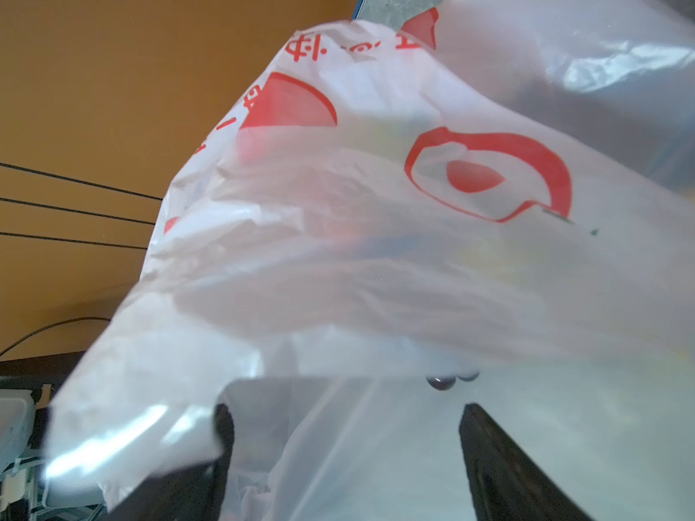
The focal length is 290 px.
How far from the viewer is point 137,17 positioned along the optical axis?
0.292 m

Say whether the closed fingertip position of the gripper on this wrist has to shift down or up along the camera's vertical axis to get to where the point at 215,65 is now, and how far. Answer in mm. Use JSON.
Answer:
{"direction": "up", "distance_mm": 269}

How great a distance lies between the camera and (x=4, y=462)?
11.17 inches

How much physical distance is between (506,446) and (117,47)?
1.409ft

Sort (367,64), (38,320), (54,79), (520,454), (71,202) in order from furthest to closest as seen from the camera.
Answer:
(38,320), (71,202), (54,79), (367,64), (520,454)

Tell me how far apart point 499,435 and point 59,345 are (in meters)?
0.560

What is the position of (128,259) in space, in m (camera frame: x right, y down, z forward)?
(-0.305, -0.001, 0.412)

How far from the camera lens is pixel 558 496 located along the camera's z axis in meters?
0.060

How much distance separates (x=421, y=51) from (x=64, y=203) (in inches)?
16.45

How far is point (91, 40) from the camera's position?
283 millimetres

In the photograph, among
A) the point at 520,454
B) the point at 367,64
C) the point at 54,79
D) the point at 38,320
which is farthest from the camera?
the point at 38,320

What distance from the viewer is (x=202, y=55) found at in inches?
13.34

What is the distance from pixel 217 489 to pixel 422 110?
14.0 centimetres

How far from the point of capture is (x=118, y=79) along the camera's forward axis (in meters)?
0.308

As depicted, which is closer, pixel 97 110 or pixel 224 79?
pixel 97 110

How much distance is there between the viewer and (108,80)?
0.304 metres

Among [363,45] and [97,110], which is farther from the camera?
[97,110]

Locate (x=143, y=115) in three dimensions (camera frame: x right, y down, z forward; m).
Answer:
(-0.234, -0.156, 0.337)

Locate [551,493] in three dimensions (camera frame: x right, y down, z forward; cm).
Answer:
(4.2, 4.5, 6.1)

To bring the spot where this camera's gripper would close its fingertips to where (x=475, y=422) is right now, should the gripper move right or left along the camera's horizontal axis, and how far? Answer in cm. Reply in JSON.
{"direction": "right", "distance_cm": 3.6}

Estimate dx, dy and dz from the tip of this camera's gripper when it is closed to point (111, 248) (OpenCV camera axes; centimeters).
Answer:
(-31.5, -6.4, 29.6)

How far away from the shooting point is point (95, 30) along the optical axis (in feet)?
0.920

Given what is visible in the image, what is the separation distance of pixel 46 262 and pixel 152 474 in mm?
430

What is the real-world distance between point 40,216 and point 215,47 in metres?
0.267

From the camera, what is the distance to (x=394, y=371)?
7.6cm

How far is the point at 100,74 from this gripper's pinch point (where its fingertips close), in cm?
39.6

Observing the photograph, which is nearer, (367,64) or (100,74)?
(367,64)
